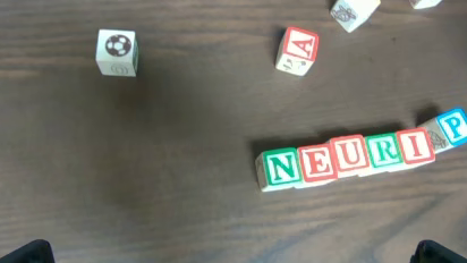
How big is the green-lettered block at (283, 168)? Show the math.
Physical span ≈ 3.3 cm
Edge pixels: (258, 173), (298, 166)
Apparent span = √((298 - 258)² + (173 - 166)²) = 41 px
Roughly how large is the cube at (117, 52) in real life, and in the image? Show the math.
Physical span ≈ 3.9 cm
Edge pixels: (117, 30), (117, 75)
Apparent span = 75 - 30 = 45 px
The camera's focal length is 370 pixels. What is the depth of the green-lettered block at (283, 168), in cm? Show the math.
Depth = focal length · physical span / apparent span = 370 · 3.3 / 41 = 29.8 cm
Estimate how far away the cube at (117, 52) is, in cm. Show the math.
Depth = focal length · physical span / apparent span = 370 · 3.9 / 45 = 32.1 cm
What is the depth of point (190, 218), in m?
0.305
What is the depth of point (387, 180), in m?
0.336
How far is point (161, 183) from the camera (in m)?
0.311
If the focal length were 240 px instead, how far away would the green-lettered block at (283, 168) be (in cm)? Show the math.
Depth = focal length · physical span / apparent span = 240 · 3.3 / 41 = 19.3 cm
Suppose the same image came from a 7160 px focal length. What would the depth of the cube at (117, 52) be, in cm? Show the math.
Depth = focal length · physical span / apparent span = 7160 · 3.9 / 45 = 620.5 cm
